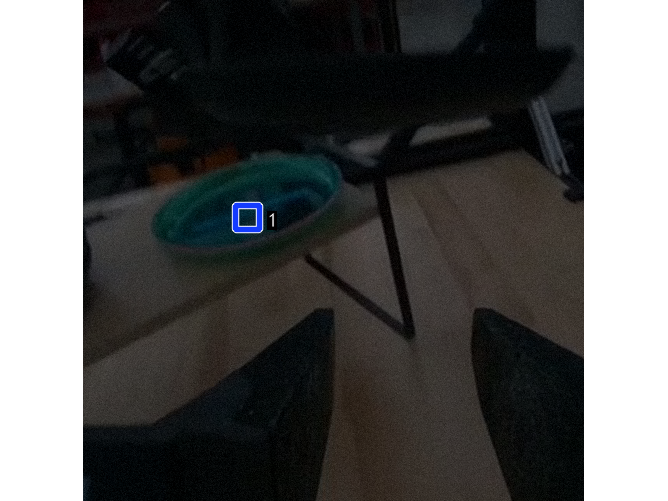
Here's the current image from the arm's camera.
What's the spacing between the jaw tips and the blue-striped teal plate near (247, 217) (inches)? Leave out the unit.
13
